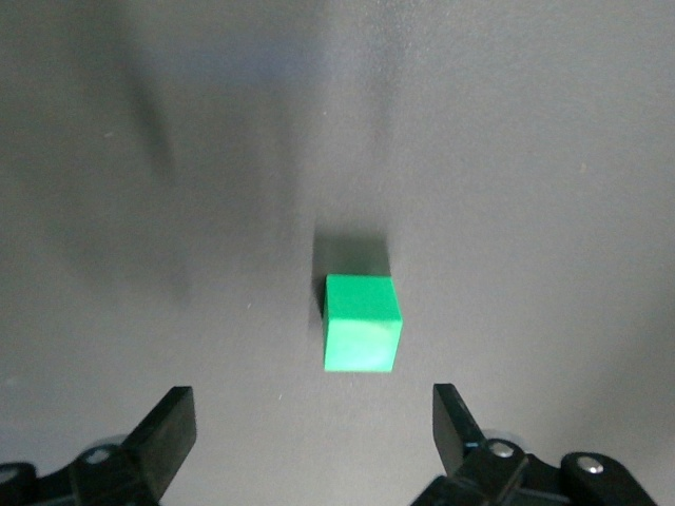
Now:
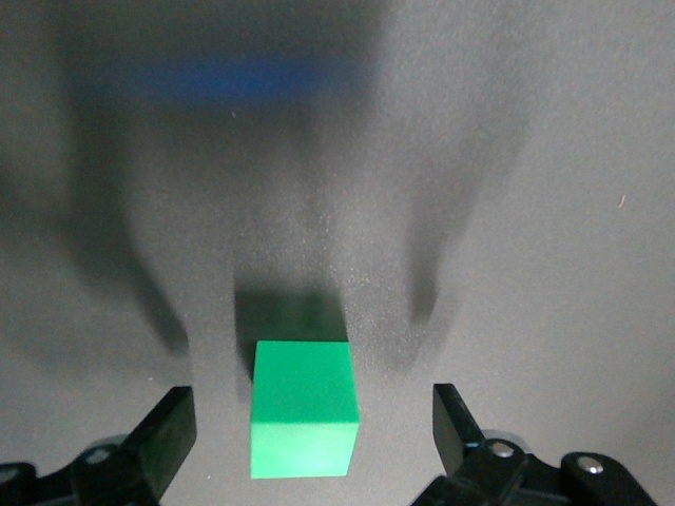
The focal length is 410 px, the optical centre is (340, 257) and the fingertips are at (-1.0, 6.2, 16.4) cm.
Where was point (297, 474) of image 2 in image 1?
[357, 368]
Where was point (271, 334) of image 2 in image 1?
[337, 270]
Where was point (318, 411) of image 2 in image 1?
[373, 315]
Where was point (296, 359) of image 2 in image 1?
[356, 287]
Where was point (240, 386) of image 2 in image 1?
[311, 315]
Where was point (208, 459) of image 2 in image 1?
[281, 380]
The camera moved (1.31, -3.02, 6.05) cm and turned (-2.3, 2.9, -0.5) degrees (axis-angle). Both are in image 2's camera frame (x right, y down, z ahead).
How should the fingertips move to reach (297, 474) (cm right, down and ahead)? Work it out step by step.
In image 1: (357, 368)
Lens distortion: small
With the camera's turn undone = (357, 368) rotated by (2.3, -2.9, 0.5) degrees = (335, 350)
Parallax in y = 350 - 474 = -124 px
Pixels from centre = 350 - 257 = 93 px
Depth = (focal length × move down - pixels from centre × move ahead) / parallax = (410 × (-3.02) - 93 × 6.05) / (-124) = (-1238.2 - 562.65) / (-124) = -1800.85 / (-124) = 14.5 cm
Right of the camera = (x - centre x) × depth / focal length = (297 - 340) × 14.5 / 410 = -1.5 cm
Down from the camera = (y - centre y) × depth / focal length = (474 - 257) × 14.5 / 410 = 7.7 cm
Offset = (right, down, depth) - fingertips = (-1.5, 7.7, 14.5) - (-1.0, 6.2, 16.4) = (-0.5, 1.5, -1.9) cm
Between the fingers? maybe
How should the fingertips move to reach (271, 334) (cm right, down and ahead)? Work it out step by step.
In image 1: (337, 270)
Lens distortion: small
With the camera's turn undone = (337, 270) rotated by (2.3, -2.9, 0.5) degrees = (316, 253)
Parallax in y = 253 - 334 = -81 px
Pixels from centre = 253 - 257 = -4 px
Depth = (focal length × move down - pixels from centre × move ahead) / parallax = (410 × (-3.02) - (-4) × 6.05) / (-81) = (-1238.2 - (-24.2)) / (-81) = -1214 / (-81) = 15.0 cm
Right of the camera = (x - centre x) × depth / focal length = (271 - 340) × 15.0 / 410 = -2.5 cm
Down from the camera = (y - centre y) × depth / focal length = (334 - 257) × 15.0 / 410 = 2.8 cm
Offset = (right, down, depth) - fingertips = (-2.5, 2.8, 15.0) - (-1.0, 6.2, 16.4) = (-1.5, -3.4, -1.4) cm
Between the fingers? no
